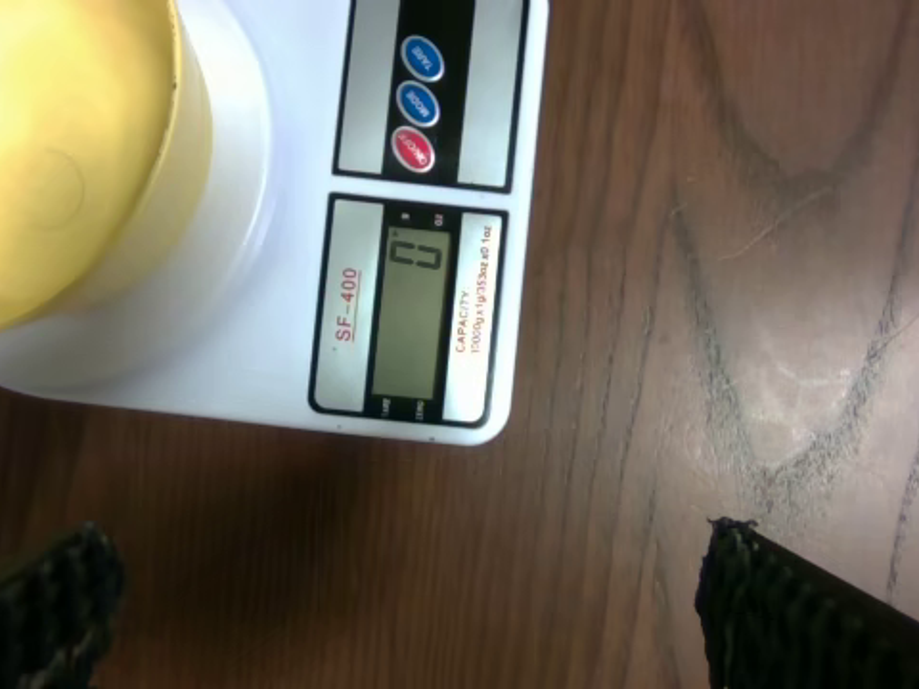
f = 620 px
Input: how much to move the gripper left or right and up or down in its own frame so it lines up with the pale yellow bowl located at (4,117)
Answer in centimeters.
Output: 12.2 cm to the left / 5.2 cm up
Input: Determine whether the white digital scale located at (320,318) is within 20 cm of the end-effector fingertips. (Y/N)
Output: Y
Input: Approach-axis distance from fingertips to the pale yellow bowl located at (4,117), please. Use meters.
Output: 0.124 m
